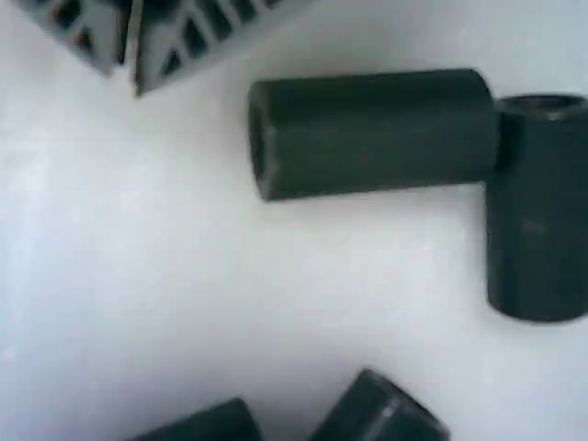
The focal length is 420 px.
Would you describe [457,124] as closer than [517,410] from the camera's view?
Yes

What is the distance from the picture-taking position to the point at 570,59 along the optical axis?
0.221 feet

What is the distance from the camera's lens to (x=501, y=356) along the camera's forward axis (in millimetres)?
76

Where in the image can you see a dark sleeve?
[367,133]

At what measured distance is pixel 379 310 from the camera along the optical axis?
69 millimetres

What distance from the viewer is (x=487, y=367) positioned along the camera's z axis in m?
0.08

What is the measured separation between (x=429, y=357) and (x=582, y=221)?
0.03 metres

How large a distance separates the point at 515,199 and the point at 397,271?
21mm

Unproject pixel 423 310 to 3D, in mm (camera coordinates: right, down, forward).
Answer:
(23, 16, 70)

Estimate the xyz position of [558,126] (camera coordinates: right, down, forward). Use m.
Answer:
(0.038, -0.012, 0.058)

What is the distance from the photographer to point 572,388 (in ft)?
0.27

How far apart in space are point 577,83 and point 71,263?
8.2 cm

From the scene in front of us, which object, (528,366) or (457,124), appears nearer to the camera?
(457,124)

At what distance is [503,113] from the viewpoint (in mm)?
62

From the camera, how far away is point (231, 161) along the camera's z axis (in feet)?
0.19

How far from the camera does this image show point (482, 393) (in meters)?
0.08
